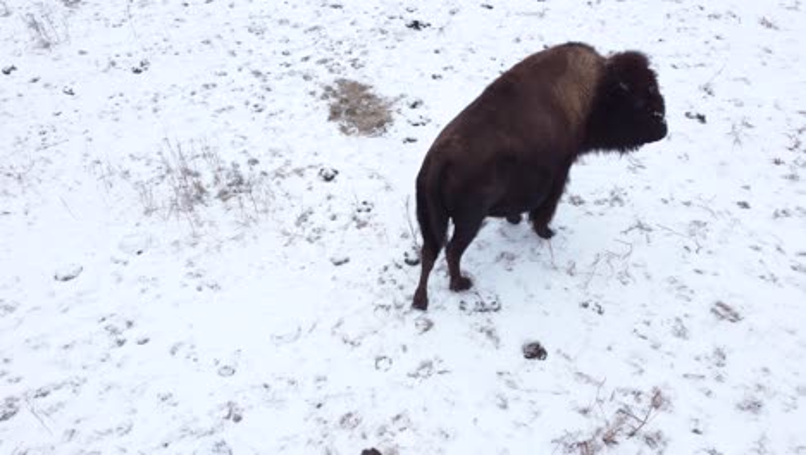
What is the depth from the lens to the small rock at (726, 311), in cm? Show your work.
Edges: (714, 302), (740, 320)
True span across the line of sight ≈ 23.8 cm
Span in the image = √((740 - 714)² + (320 - 302)²) = 32 px
Focal length ≈ 580 px
Depth = focal length · true span / span in the image = 580 · 23.8 / 32 = 431.4 cm
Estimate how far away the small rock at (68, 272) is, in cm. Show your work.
Edges: (53, 279), (83, 267)
True span across the line of sight ≈ 27.2 cm
Span in the image = √((83 - 53)² + (279 - 267)²) = 32 px
Depth = focal length · true span / span in the image = 580 · 27.2 / 32 = 493.0 cm
